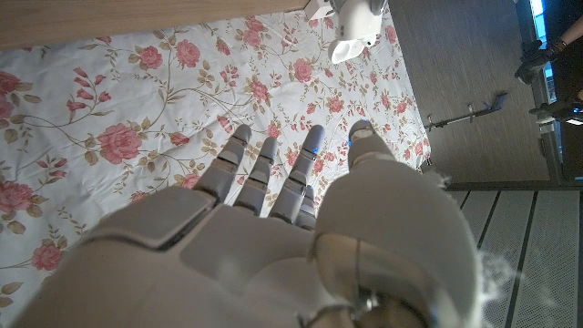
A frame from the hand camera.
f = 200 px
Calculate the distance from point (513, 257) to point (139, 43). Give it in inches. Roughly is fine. 77 in.
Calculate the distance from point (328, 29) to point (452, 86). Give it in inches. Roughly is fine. 53 in.
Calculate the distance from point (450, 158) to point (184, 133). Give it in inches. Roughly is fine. 83 in.
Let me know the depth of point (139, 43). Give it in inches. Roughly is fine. 20 in.
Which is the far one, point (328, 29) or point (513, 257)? Point (513, 257).
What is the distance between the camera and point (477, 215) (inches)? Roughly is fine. 60 in.
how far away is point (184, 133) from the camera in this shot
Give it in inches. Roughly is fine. 22 in.
